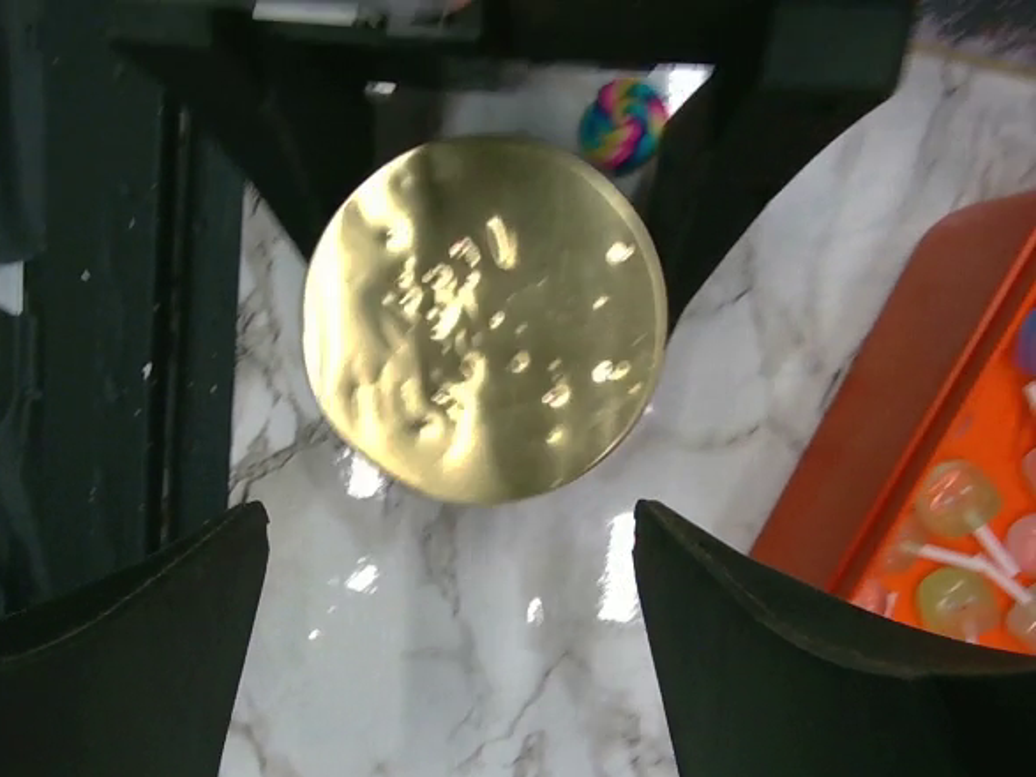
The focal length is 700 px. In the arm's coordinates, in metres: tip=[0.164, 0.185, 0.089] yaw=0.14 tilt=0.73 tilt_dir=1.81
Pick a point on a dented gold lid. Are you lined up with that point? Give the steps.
Dented gold lid: at (484, 318)
Where the gripper would land if it went straight down: (453, 506)
Gap right in the image: about 0.007 m
Gap up in the image: about 0.042 m
Image right, in the arm's axes = (cos(yaw), sin(yaw)) = (cos(0.14), sin(0.14)) = (0.990, 0.140)
Image up, in the arm's axes = (-sin(yaw), cos(yaw)) = (-0.140, 0.990)
Move = gap right * image right + gap up * image up = 0.007 * (0.990, 0.140) + 0.042 * (-0.140, 0.990) = (0.001, 0.043) m
Target = tip + move = (0.164, 0.185) + (0.001, 0.043) = (0.165, 0.228) m
Distance to move = sqrt(0.001^2 + 0.043^2) = 0.043 m
Lined up (within 0.02 m)? 0.043 >= 0.02, so no
